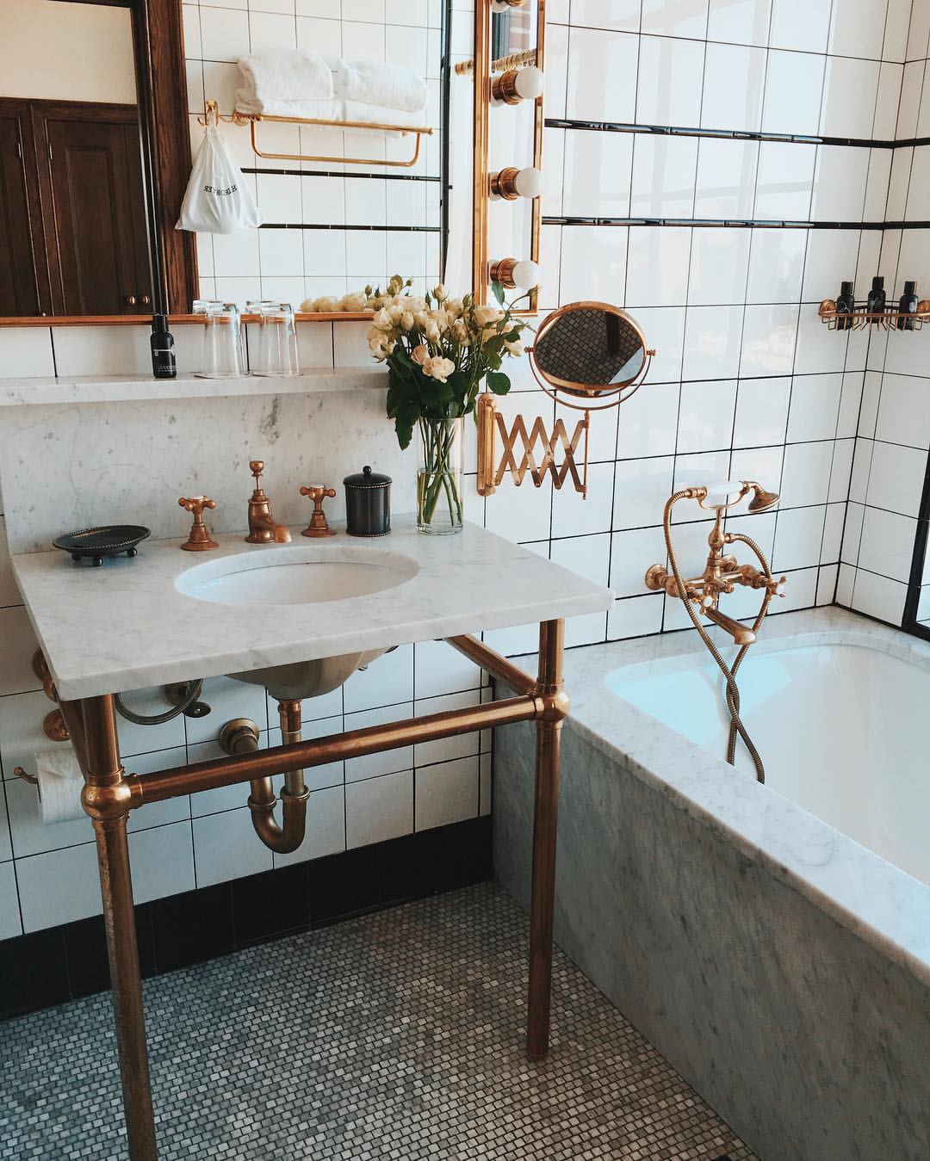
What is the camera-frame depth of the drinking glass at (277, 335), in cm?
176.5
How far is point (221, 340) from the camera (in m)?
1.713
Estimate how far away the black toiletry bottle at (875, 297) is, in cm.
228.9
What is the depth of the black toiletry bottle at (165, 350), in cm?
165.8
